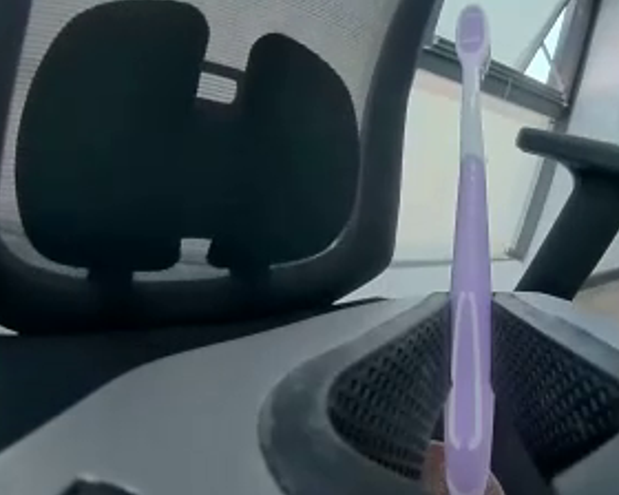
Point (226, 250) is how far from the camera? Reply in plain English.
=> The image puts point (226, 250) at a depth of 38.6 cm.
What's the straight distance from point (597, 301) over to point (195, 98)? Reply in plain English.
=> The distance of point (597, 301) from point (195, 98) is about 192.7 cm.
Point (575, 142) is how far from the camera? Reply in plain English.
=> Seen from the camera, point (575, 142) lies at a depth of 20.9 cm.
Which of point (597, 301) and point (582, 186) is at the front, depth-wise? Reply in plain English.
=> When point (597, 301) and point (582, 186) are compared by distance to the camera, the closer is point (582, 186).
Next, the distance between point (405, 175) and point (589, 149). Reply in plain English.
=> The vector from point (405, 175) to point (589, 149) has a length of 101.2 cm.
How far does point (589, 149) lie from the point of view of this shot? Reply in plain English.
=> Point (589, 149) appears at a camera distance of 20.0 cm.
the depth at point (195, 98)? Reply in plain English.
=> The camera depth at point (195, 98) is 30.2 cm.
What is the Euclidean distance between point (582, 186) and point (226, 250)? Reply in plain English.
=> From point (582, 186) to point (226, 250) it is 36.0 cm.
